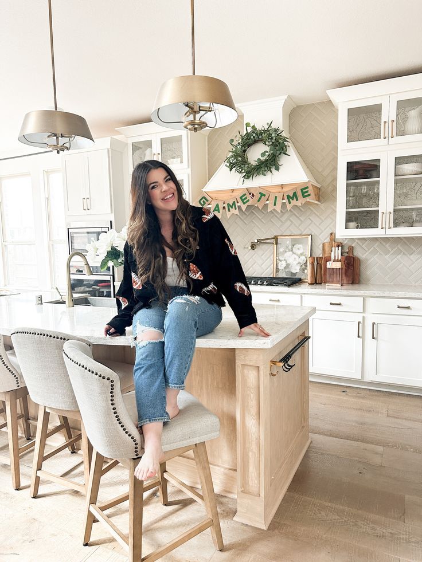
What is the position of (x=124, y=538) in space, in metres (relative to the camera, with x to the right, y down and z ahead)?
(-0.33, 0.97, 1.53)

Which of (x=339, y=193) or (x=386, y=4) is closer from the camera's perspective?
(x=386, y=4)

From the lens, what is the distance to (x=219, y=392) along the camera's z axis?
6.47ft

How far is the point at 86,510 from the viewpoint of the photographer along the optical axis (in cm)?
171

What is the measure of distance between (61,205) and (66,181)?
33.3 inches

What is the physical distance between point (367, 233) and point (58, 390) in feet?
9.35

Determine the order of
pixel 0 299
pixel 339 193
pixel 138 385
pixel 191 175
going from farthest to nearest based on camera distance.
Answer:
pixel 191 175 > pixel 339 193 > pixel 0 299 > pixel 138 385

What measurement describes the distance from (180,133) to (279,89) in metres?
1.13

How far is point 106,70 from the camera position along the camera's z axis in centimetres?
321

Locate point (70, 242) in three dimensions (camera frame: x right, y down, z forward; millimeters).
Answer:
(-1670, -463, 4809)

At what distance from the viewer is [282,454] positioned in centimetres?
205

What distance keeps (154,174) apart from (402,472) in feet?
6.72

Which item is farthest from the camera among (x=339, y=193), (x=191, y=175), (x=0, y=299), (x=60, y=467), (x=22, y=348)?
(x=191, y=175)

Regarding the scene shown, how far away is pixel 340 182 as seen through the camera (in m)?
3.61

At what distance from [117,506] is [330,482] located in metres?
1.10

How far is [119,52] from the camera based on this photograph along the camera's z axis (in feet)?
9.58

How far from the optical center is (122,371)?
2.09 meters

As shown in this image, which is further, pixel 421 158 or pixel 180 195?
pixel 421 158

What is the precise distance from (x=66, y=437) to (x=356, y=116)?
11.0 ft

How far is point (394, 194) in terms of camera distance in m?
3.44

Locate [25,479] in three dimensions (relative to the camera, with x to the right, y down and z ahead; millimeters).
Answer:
(-1017, 1088, 2223)

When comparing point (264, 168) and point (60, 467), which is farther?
point (264, 168)

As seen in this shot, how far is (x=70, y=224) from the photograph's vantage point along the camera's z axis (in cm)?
483
